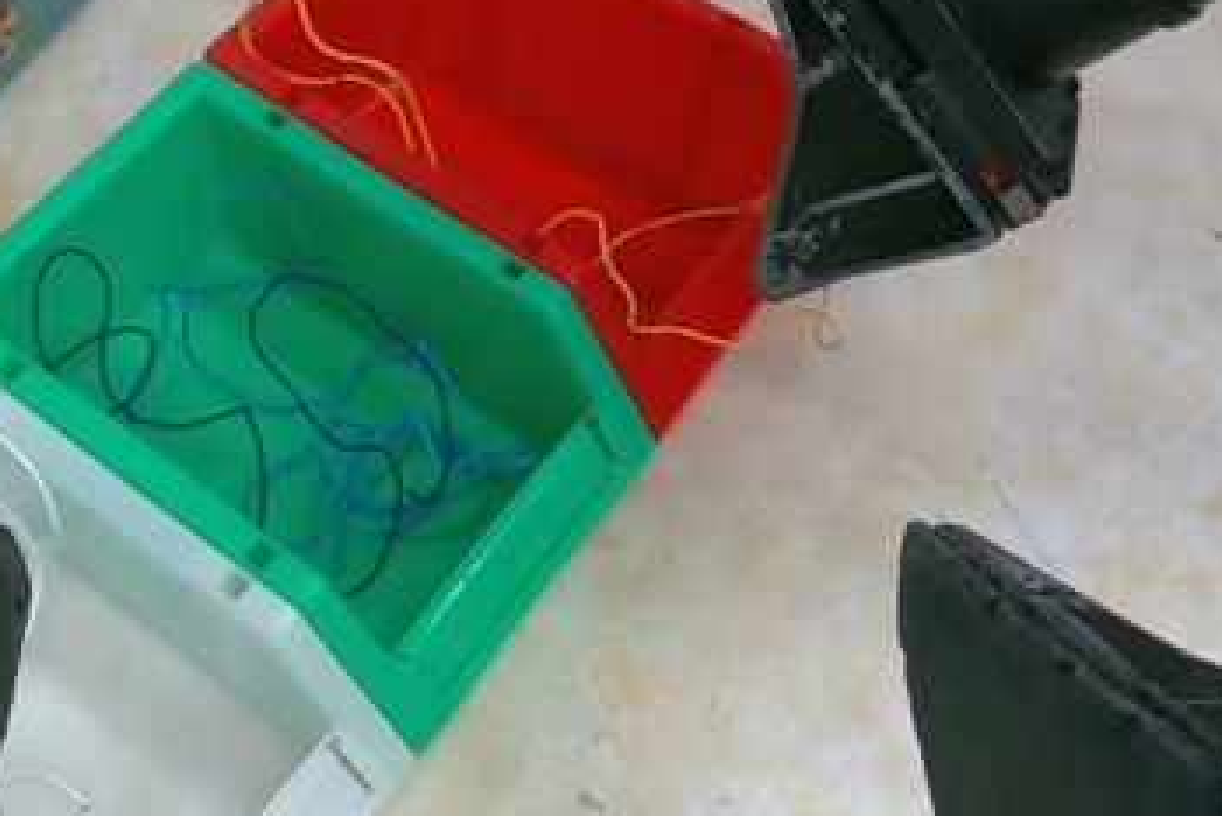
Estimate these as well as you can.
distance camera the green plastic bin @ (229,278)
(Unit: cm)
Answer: Around 50.3cm
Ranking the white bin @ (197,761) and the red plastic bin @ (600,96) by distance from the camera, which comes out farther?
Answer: The red plastic bin
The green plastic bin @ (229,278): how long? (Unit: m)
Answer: Around 0.181m
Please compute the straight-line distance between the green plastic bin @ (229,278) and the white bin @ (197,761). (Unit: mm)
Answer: Around 158mm
